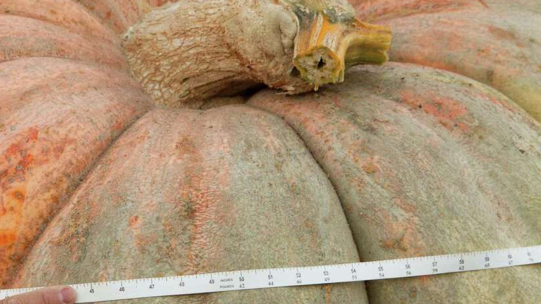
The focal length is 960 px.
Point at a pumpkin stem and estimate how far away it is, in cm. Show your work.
Position in the image: (250, 38)
Edges: (124, 52), (387, 29)
Apparent span = √((387 − 124)² + (52 − 29)²) = 264 px
True span ≈ 26.0 cm
Depth = focal length × true span / apparent span = 960 × 26.0 / 264 = 94.5 cm
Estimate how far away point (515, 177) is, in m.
0.871
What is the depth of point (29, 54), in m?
0.938
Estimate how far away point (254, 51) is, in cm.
93.8
